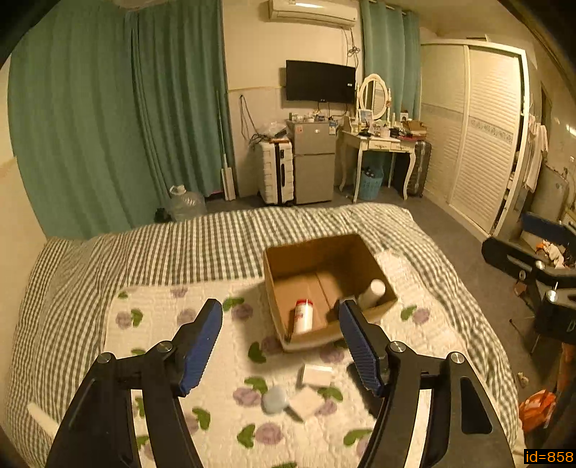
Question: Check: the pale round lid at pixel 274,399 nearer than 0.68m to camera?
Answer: Yes.

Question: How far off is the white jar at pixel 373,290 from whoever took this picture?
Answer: About 0.382m from the camera.

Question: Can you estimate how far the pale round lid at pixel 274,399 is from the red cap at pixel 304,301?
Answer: Around 0.200m, point to point.

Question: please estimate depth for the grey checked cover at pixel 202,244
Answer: Close to 0.585m.

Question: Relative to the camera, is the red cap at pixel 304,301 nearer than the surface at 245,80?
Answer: Yes.

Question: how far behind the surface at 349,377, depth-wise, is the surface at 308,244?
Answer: Something like 0.111m.

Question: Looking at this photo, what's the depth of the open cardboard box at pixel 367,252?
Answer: 0.443m, roughly.

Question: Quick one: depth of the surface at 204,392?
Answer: Roughly 0.318m.

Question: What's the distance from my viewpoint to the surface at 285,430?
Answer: About 0.266m from the camera.

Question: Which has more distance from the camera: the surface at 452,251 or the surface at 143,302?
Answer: The more distant is the surface at 452,251.

